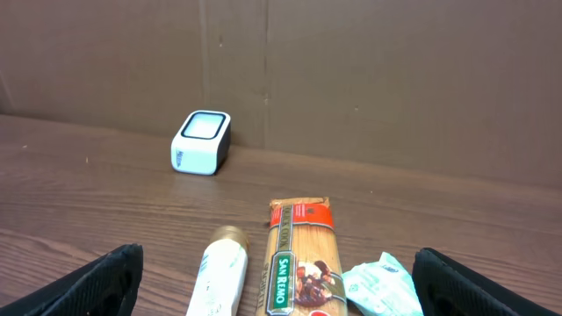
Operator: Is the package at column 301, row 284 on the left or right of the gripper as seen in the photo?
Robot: Hmm, right.
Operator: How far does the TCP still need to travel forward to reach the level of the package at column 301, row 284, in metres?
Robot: That'd be 0.120 metres.
